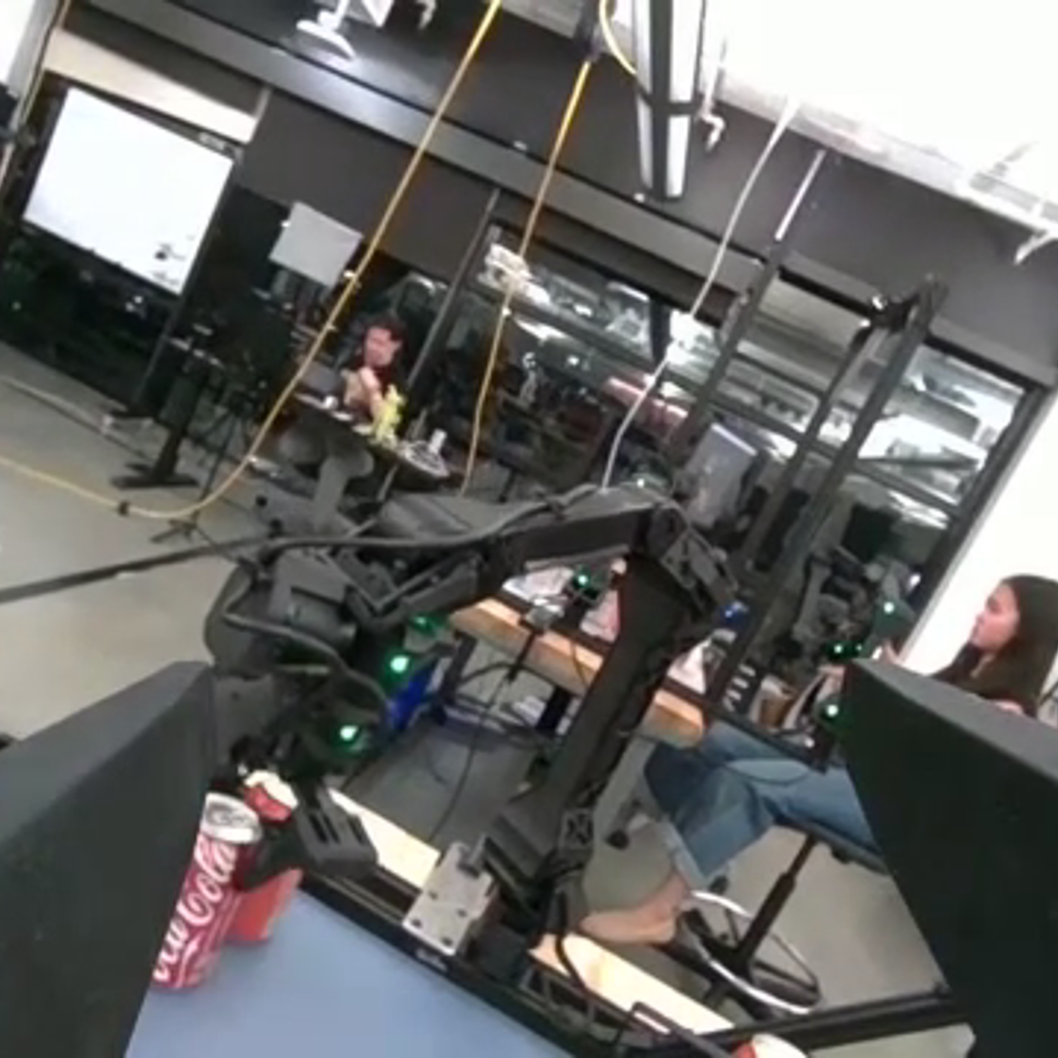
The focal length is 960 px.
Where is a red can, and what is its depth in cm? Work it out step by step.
Pixel: (227, 836)
Edge pixels: (180, 989), (238, 800)
Size in the image = sqrt((238 - 180)^2 + (989 - 800)^2) = 198 px
Physical size ≈ 13.8 cm
Depth = focal length * physical size / size in the image = 960 * 13.8 / 198 = 66.9 cm
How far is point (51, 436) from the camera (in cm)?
502.1
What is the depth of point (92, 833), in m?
0.077
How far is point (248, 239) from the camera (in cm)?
464.8
